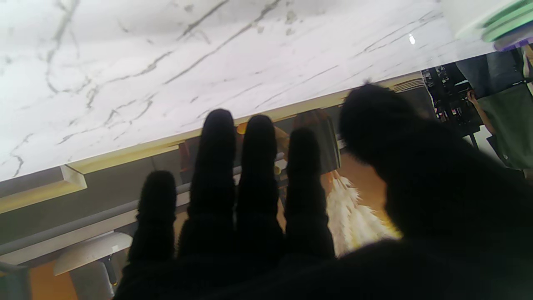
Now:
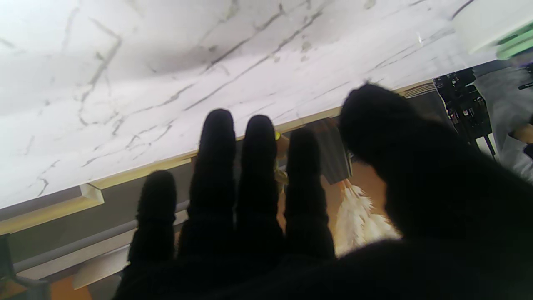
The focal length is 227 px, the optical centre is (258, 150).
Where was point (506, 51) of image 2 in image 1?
[491, 33]
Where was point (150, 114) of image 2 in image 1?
[126, 85]
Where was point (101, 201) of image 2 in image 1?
[84, 186]
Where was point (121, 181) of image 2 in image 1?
[105, 166]
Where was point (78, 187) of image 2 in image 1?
[59, 170]
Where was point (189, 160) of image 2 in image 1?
[176, 147]
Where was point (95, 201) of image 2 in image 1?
[77, 186]
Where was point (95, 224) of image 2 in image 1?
[77, 210]
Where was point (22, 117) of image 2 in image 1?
out of view
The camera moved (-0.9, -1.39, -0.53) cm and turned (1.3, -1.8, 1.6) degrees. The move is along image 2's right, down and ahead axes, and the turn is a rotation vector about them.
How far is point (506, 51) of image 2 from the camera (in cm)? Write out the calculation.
In image 1: (491, 33)
Lens distortion: too large to triangulate
Estimated depth ≈ 15.9 cm
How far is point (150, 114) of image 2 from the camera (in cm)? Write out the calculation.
In image 1: (126, 85)
Lens distortion: small
With the camera's turn undone = (126, 85) rotated by (-1.3, 1.8, -1.6) degrees = (134, 95)
Shift in y = 95 - 114 = -19 px
Pixels from centre = 95 - 150 = -55 px
Depth = (focal length × move down - pixels from centre × move ahead) / shift = (227 × (-1.39) - (-55) × (-0.53)) / (-19) = (-315.53 - 29.15) / (-19) = -344.68 / (-19) = 18.1 cm
